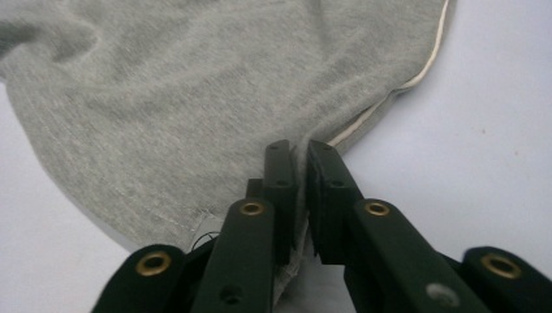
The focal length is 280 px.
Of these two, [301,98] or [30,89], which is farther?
[30,89]

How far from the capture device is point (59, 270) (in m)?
0.103

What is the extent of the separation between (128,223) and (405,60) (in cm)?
14.1

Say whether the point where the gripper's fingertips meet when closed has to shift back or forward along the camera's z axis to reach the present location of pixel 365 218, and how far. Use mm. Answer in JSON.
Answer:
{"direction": "back", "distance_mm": 46}

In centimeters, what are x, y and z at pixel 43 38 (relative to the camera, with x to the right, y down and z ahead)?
(-14.6, -7.4, 17.7)

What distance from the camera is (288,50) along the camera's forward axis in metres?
0.159

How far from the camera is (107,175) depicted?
10.6cm

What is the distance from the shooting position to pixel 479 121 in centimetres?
13.1

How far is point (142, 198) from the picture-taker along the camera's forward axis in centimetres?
9.8

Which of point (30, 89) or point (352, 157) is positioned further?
point (30, 89)

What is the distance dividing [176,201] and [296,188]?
0.146 feet

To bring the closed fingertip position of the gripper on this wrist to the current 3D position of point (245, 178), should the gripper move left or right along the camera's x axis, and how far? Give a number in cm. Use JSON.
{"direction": "left", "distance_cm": 1.9}

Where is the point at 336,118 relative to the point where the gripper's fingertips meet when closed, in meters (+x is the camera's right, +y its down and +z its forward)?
(0.016, -0.022, 0.003)

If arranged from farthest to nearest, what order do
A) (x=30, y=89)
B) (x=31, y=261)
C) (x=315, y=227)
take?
(x=30, y=89)
(x=31, y=261)
(x=315, y=227)

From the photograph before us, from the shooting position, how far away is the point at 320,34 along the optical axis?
16.2cm

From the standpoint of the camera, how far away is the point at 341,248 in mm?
76

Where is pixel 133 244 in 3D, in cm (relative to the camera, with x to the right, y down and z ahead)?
(-4.5, 2.8, 9.0)

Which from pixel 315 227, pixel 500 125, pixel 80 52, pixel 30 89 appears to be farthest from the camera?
pixel 80 52

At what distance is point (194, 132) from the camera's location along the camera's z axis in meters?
0.120

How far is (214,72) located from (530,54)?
0.172 metres

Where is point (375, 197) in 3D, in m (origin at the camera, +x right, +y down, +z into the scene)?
(0.040, 0.016, 0.112)

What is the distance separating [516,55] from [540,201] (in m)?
0.090

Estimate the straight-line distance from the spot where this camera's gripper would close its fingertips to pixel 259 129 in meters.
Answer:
0.024

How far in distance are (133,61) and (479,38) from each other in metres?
0.202

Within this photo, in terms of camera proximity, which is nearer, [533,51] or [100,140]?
[100,140]

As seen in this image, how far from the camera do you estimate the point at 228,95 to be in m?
0.136

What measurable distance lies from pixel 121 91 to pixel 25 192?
61 millimetres
